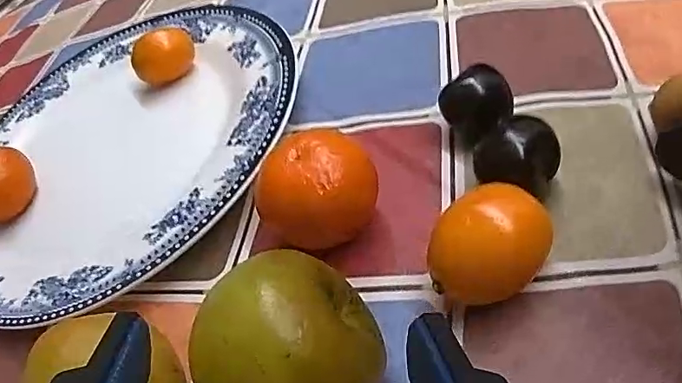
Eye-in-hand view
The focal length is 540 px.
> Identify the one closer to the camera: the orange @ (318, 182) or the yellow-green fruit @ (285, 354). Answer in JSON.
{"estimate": "yellow-green fruit"}
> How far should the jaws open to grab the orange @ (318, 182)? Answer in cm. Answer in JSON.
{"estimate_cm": 3.7}
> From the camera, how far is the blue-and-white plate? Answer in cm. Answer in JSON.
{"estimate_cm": 24.6}
